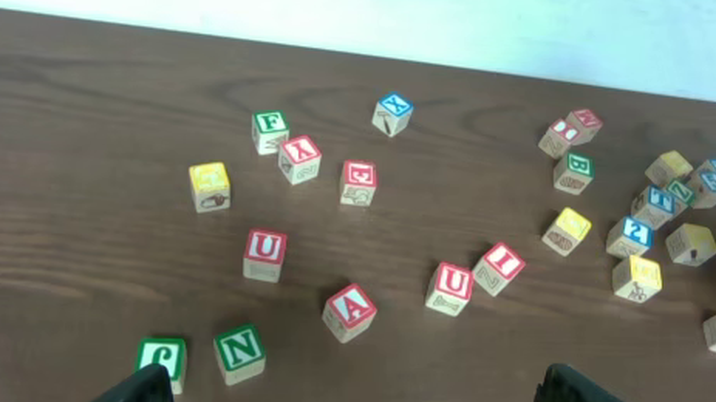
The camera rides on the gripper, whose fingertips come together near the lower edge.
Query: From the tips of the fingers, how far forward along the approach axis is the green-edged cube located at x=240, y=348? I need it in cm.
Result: 20.9 centimetres
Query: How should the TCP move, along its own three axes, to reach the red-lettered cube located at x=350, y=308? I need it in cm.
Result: left 0.1 centimetres; down 16.6 centimetres; forward 25.0 centimetres
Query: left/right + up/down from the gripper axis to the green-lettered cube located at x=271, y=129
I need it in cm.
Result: left 7.8 centimetres; down 6.8 centimetres
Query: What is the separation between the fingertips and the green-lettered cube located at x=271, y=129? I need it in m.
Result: 0.419 metres
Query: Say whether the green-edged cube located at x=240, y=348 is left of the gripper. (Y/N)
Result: Y
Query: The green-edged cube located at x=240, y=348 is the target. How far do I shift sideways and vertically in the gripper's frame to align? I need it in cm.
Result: left 7.9 centimetres; down 17.1 centimetres
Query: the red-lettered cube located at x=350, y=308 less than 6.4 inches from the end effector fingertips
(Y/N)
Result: N
